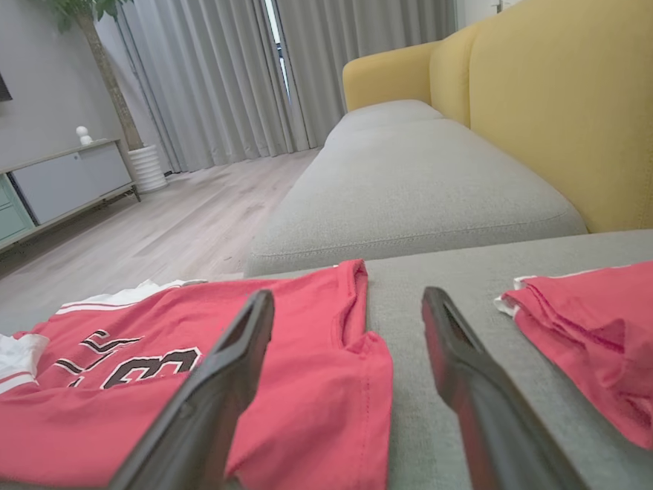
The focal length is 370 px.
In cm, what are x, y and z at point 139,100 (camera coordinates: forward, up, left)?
(367.1, 138.9, 179.7)

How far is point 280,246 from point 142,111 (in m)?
3.701

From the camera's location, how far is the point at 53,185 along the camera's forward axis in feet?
7.367

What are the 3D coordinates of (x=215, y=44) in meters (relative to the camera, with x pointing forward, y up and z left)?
(3.455, 1.801, 1.003)

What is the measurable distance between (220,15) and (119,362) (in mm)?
3782

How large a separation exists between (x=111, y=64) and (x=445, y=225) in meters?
3.749

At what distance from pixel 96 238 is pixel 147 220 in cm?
30.5

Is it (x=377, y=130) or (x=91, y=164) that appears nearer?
(x=377, y=130)

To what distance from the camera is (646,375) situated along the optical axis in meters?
0.149

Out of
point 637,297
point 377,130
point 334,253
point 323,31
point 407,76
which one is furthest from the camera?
point 323,31

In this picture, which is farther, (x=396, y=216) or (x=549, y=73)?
(x=549, y=73)

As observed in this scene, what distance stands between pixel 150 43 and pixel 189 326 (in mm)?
4012

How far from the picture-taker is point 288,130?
3684mm

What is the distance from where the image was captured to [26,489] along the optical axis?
21.2 centimetres

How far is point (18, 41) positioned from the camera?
2.487 m

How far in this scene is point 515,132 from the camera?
0.880 meters

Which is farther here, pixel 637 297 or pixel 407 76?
pixel 407 76

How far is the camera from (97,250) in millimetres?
2017

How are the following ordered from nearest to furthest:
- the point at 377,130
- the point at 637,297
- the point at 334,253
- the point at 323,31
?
the point at 637,297, the point at 334,253, the point at 377,130, the point at 323,31

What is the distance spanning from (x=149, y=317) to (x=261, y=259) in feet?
0.879

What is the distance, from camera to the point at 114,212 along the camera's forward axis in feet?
9.397

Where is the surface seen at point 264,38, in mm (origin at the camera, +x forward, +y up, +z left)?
(3386, 1829, 544)

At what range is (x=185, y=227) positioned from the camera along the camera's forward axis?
208.2 cm
